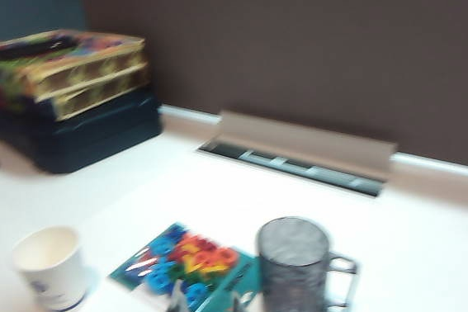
> Claim one: the paper cup sits left of the mug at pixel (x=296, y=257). Claim two: the paper cup sits right of the mug. Which claim is true, the second claim or the first claim?
The first claim.
> Suppose another picture is butted against this photo's right edge. Is the paper cup nearer that shared border than the opposite edge?
No.
